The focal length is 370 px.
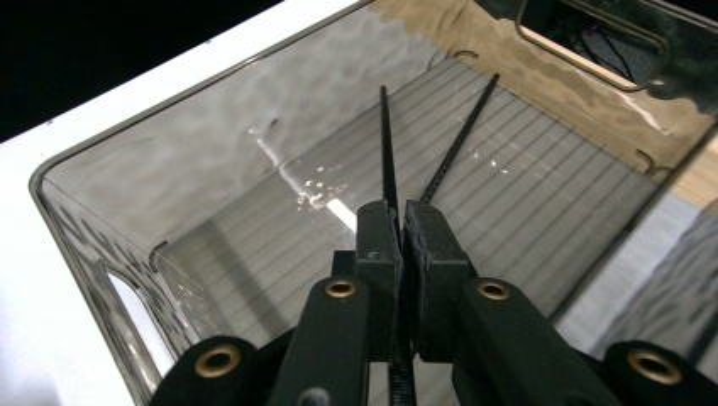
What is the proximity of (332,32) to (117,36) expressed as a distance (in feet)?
0.755

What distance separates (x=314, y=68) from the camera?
19.1 cm

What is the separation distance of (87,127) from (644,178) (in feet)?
1.139

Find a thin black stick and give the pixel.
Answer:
(388, 153)

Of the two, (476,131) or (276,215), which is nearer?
(276,215)

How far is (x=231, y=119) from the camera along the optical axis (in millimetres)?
177

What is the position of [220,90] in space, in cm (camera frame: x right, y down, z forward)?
(-6.1, -5.0, 16.3)

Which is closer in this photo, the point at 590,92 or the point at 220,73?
the point at 220,73

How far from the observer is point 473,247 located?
18.7 centimetres

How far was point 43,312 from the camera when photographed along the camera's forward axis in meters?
0.186

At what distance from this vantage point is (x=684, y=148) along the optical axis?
19.7 cm

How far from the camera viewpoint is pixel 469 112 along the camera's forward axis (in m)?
0.236

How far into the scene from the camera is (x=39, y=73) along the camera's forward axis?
287 millimetres

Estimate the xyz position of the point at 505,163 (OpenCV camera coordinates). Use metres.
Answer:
(0.085, -0.023, 0.214)

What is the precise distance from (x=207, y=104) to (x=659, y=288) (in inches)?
8.94

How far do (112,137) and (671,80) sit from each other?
26.2 cm

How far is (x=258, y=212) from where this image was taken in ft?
0.678

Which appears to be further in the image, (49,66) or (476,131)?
(49,66)
